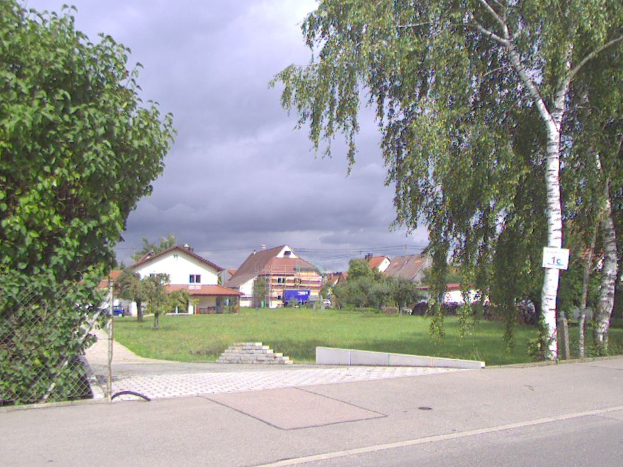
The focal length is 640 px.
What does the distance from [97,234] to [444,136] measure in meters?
7.26

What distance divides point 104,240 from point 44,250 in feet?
3.18

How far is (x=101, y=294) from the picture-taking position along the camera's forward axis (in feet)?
23.0

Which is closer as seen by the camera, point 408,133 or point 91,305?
point 91,305

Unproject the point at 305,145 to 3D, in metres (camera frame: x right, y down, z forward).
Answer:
(-0.14, -1.78, 13.68)

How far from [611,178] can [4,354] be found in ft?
38.5

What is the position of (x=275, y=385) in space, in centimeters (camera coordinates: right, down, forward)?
(-47, 187, 806)

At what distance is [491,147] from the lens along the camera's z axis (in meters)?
15.6

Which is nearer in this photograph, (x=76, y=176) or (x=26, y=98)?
(x=26, y=98)

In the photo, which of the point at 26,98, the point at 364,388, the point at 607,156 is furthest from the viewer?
the point at 607,156

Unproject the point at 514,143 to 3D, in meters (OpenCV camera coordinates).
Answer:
(4.19, -1.79, 13.68)

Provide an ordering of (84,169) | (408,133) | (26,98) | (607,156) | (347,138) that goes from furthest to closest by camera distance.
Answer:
(408,133) > (347,138) > (607,156) > (84,169) > (26,98)

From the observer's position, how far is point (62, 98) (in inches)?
259

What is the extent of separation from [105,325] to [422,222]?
345 inches

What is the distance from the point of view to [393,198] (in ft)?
47.6

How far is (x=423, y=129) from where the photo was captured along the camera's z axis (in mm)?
13120

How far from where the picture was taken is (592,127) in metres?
13.1

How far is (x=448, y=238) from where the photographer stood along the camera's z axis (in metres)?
14.5

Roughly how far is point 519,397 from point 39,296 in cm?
594

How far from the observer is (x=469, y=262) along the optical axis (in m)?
14.0

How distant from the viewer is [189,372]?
9958 mm

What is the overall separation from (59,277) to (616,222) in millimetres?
11950

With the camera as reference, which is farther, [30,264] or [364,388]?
[364,388]
